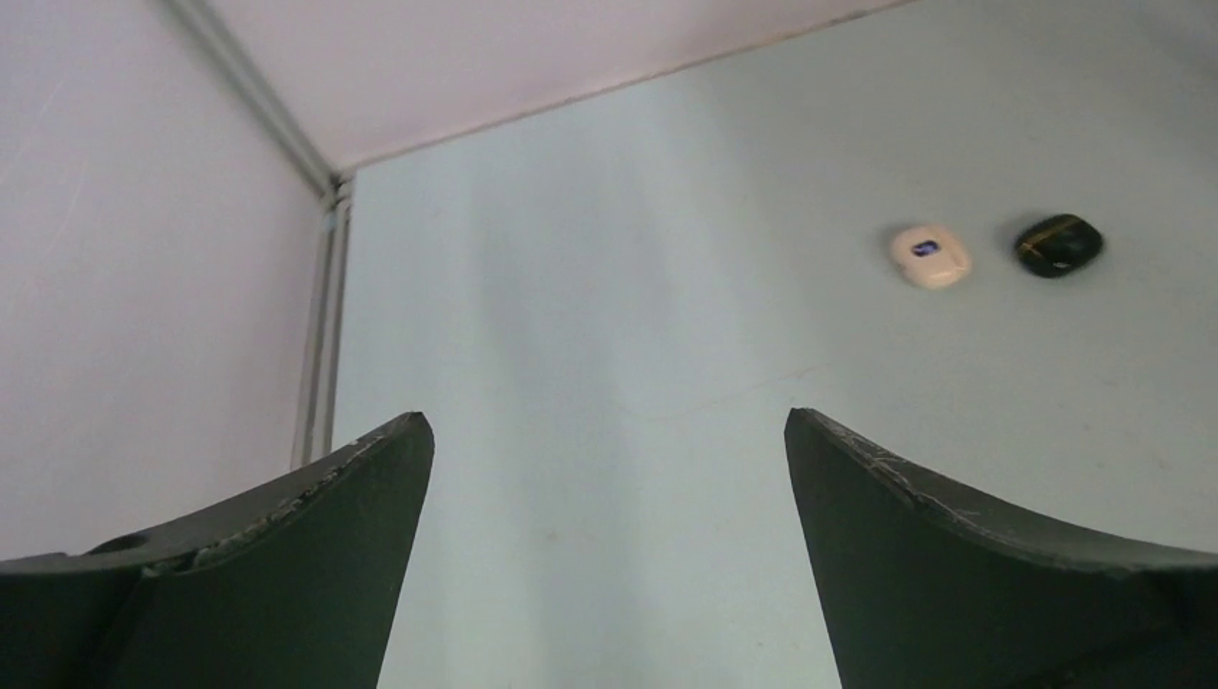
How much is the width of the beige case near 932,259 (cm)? 4.7 cm
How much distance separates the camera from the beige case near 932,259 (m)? 0.454 m
